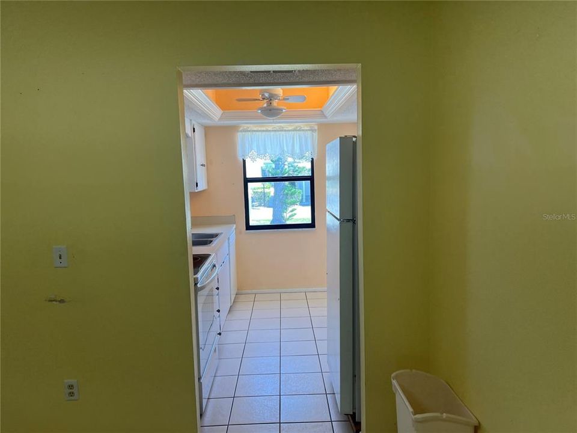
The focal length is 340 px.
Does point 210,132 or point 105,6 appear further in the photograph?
point 210,132

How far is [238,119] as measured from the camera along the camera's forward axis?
3861 millimetres

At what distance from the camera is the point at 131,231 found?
5.45 feet

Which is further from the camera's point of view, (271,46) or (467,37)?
(271,46)

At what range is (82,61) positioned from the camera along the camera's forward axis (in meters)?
1.56

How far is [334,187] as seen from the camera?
2.07 metres

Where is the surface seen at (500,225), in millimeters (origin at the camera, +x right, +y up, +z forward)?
(721, -30, 1165)

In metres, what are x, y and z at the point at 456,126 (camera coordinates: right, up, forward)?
(0.69, 0.37, 1.42)

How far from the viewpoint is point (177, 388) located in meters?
1.75

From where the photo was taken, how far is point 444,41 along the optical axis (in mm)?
1487

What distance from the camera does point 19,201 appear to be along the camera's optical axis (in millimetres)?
1635

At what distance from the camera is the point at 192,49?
5.12 ft

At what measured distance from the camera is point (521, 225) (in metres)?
1.06

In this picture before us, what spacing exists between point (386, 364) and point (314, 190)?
2.95m

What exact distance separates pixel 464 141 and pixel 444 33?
0.50m

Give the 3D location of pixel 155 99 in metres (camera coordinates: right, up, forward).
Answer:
(-0.61, 0.54, 1.58)

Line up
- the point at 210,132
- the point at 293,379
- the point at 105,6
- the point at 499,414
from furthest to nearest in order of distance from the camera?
the point at 210,132 > the point at 293,379 > the point at 105,6 > the point at 499,414

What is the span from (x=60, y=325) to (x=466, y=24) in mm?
2263

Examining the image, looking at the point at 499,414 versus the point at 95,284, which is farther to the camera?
the point at 95,284

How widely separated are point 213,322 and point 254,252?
1.87 m

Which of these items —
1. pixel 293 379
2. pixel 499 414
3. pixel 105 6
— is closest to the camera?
pixel 499 414

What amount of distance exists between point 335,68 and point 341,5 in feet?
0.87

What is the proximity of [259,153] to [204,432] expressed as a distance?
306 centimetres
